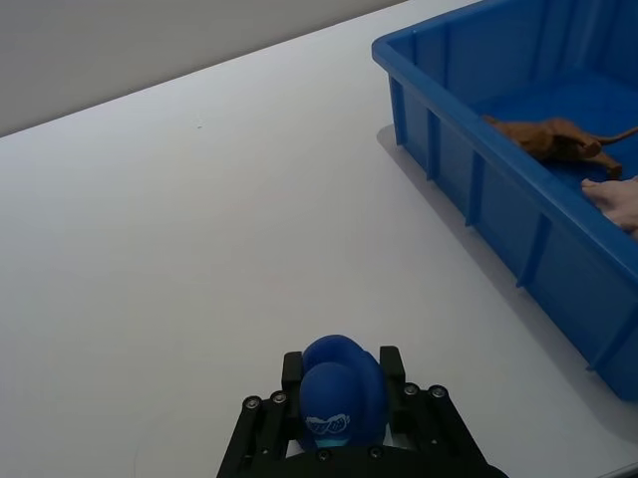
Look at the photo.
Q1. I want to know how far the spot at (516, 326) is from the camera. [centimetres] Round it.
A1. around 17 centimetres

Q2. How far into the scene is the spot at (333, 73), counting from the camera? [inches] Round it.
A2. around 14 inches

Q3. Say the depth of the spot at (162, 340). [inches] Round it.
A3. around 8 inches

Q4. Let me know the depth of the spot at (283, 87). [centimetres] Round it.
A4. around 37 centimetres

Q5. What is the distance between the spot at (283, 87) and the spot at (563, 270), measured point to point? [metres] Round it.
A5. around 0.29 metres

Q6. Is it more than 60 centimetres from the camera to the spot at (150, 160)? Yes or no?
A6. no

